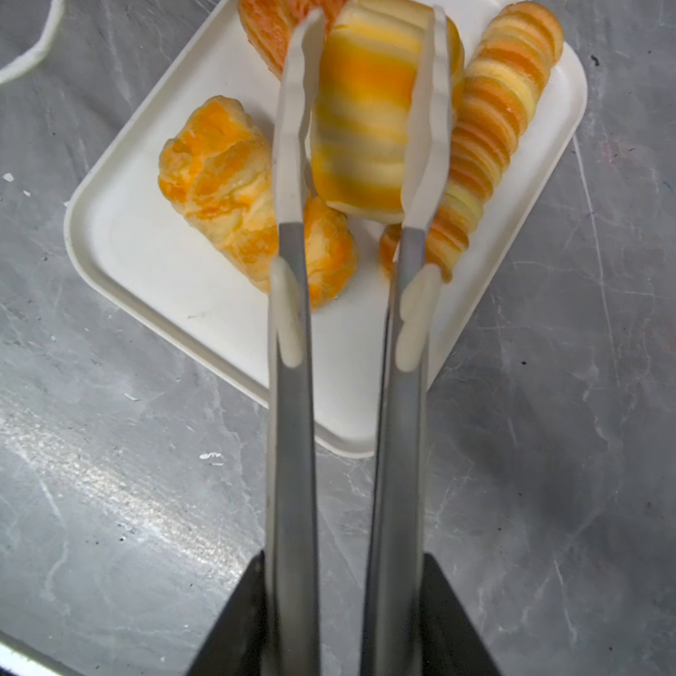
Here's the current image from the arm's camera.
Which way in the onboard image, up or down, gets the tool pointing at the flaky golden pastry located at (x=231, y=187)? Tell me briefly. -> Up, as the camera sees it.
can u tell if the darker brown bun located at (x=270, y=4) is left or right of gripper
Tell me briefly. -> Left.
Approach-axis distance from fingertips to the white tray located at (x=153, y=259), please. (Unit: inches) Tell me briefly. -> About 6.7 inches.
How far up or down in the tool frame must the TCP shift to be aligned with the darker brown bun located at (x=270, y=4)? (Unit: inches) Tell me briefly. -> It's 5.3 inches up in the gripper's frame.
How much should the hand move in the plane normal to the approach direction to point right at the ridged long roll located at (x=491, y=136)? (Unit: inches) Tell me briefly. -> It's 3.8 inches right and 2.9 inches up.
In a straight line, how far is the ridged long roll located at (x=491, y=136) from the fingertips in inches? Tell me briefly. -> That's about 9.8 inches.
